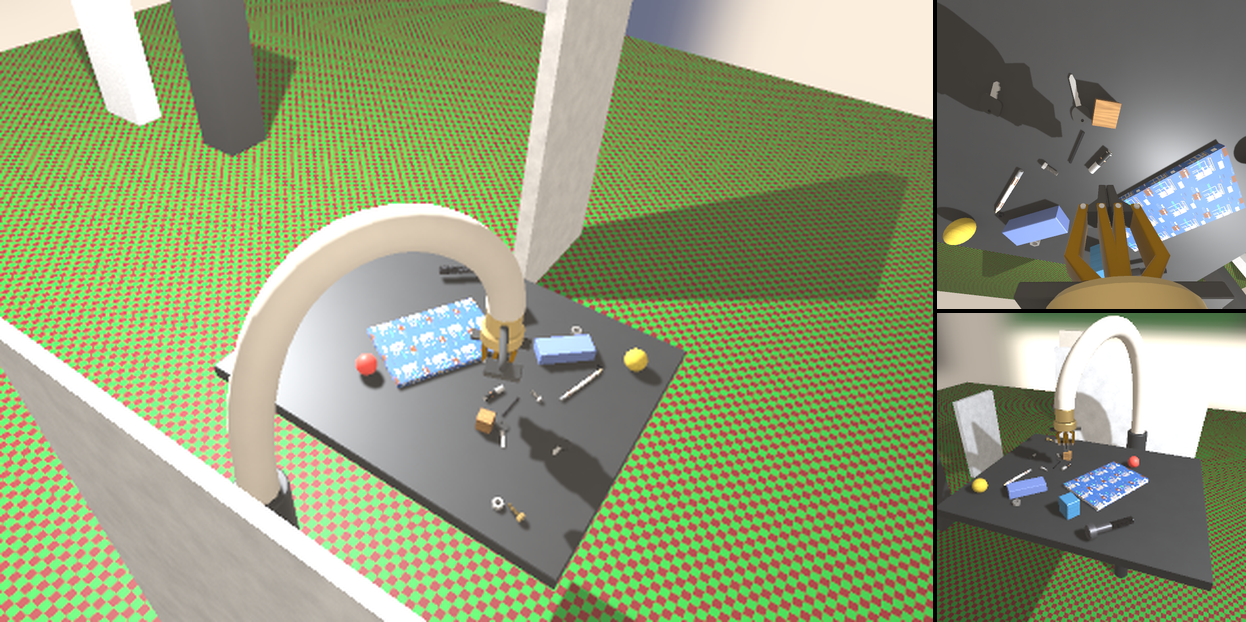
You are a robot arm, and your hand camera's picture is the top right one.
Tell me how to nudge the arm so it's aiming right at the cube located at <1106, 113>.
Right: 0.1 cm, up: 7.4 cm.
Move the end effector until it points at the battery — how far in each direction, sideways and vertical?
Left: 0.2 cm, up: 0.4 cm.
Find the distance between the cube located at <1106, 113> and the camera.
13.9 cm.
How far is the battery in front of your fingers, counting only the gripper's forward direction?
5.9 cm.
